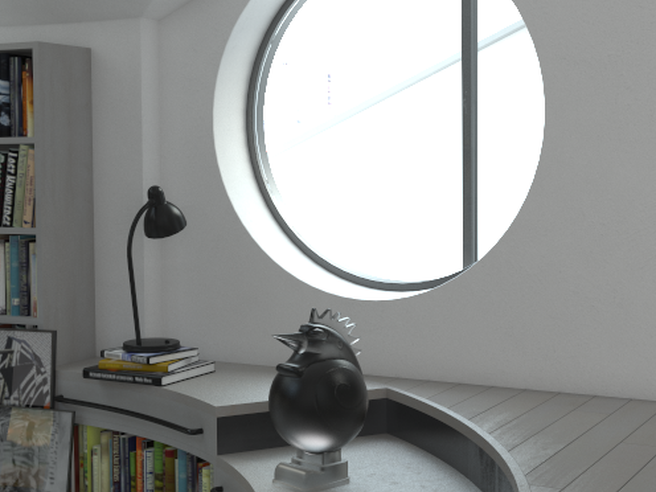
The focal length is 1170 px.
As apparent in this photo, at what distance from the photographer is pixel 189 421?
4.32m

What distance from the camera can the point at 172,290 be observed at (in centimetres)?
515

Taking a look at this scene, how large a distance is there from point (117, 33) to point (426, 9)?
3175 cm

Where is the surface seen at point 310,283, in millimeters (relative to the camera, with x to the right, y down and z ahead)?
(-73, 154, 4825)

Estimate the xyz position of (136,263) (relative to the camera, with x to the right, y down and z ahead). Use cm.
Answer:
(-83, 8, 507)

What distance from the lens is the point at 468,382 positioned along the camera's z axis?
14.8 ft

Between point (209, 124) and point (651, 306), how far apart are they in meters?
1.99

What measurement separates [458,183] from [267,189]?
1982 centimetres

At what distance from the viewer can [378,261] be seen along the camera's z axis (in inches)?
989

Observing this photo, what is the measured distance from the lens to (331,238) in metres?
25.3

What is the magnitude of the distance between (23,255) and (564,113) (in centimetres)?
233

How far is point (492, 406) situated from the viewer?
409 cm

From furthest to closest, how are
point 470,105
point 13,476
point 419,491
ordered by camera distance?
point 470,105, point 13,476, point 419,491

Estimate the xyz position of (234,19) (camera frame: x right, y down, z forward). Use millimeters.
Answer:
(-392, -955, 4905)

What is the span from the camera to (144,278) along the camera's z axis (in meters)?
5.06

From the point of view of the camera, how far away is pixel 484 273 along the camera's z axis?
4.44 metres

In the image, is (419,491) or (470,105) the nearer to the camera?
(419,491)

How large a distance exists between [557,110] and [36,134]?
2.13 m

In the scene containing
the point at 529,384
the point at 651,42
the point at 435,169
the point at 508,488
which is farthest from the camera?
the point at 435,169

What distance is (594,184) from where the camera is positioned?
4.21 meters

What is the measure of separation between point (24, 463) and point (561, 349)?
2221 millimetres

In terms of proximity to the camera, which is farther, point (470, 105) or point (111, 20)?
point (470, 105)
